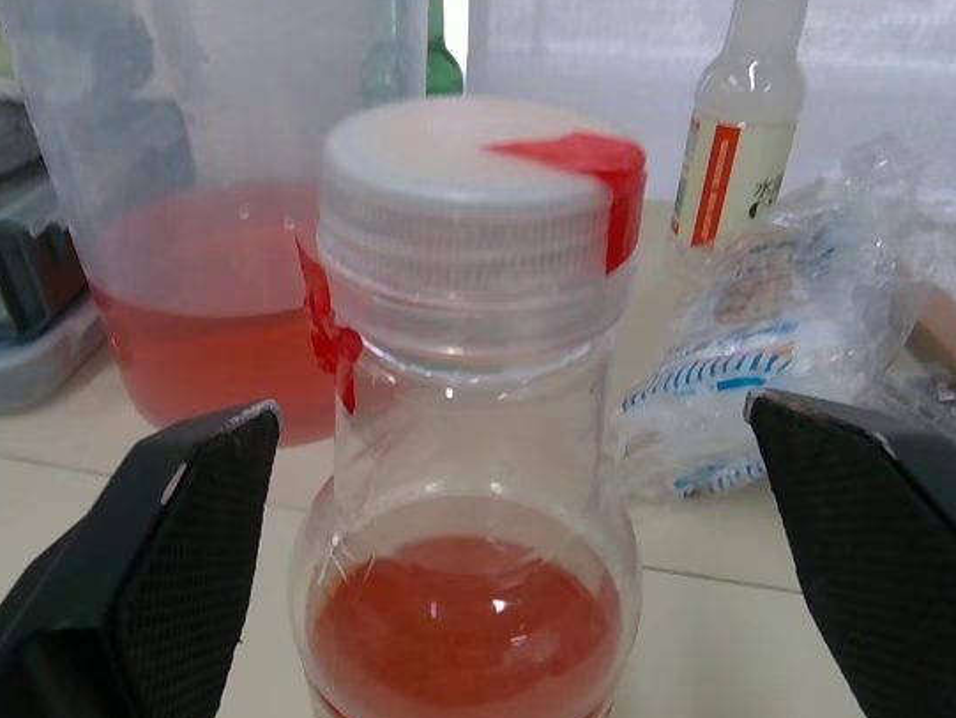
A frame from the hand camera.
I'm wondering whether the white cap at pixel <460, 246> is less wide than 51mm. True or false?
true
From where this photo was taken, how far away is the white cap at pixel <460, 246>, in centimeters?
6.4
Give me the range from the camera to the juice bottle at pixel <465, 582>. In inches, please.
4.2
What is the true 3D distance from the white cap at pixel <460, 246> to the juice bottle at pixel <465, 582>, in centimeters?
6.0
